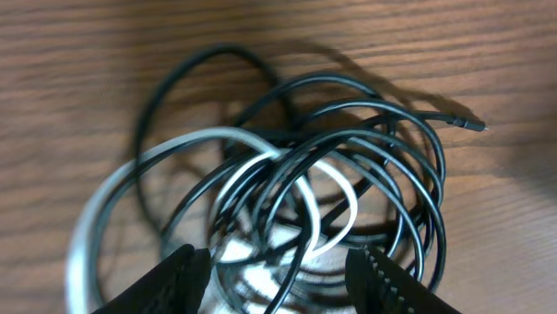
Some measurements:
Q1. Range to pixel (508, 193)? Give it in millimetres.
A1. about 190 millimeters

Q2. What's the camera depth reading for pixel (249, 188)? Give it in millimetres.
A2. about 146 millimeters

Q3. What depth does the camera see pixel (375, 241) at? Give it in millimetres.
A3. about 175 millimeters

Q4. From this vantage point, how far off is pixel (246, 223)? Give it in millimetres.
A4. about 154 millimeters

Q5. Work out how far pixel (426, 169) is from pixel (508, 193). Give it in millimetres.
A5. about 71 millimeters

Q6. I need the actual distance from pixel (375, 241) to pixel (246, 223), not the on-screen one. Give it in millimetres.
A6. about 78 millimeters

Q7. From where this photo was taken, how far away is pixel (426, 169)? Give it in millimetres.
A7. about 165 millimeters

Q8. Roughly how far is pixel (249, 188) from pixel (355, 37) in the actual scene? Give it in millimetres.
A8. about 94 millimeters

